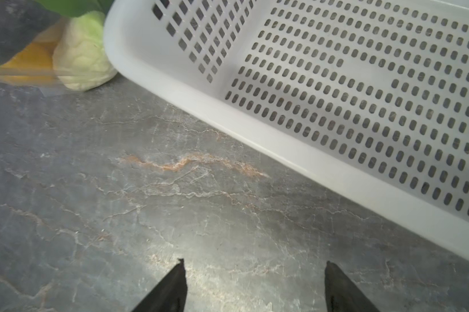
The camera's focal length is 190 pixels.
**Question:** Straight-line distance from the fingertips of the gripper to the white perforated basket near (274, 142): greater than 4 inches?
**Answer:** No.

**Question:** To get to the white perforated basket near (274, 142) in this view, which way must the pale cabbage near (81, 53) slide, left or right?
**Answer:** Right.

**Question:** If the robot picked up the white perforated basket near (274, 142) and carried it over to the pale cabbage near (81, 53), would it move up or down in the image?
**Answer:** Up.

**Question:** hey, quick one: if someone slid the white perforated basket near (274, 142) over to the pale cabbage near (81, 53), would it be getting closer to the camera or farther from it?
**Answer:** Farther.

